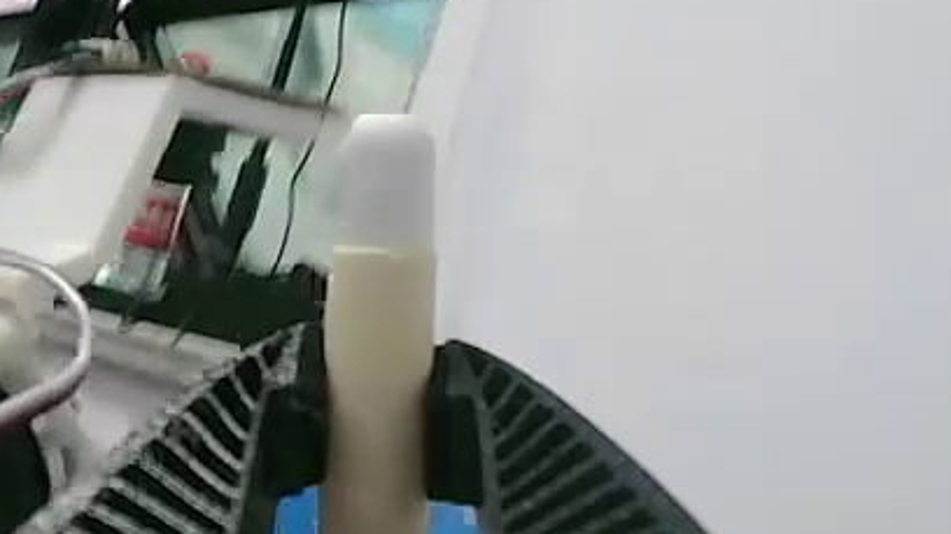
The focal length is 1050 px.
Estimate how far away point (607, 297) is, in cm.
59.7
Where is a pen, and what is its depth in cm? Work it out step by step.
Position in the image: (376, 476)
Endpoints: (329, 413), (422, 415)
Size in pixels = sqrt((422 - 329)^2 + (415 - 413)^2) = 93 px
True size ≈ 1.1 cm
Depth = focal length * true size / size in pixels = 1050 * 1.1 / 93 = 12.4 cm
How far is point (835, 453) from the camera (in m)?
0.480
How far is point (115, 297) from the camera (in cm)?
99.8
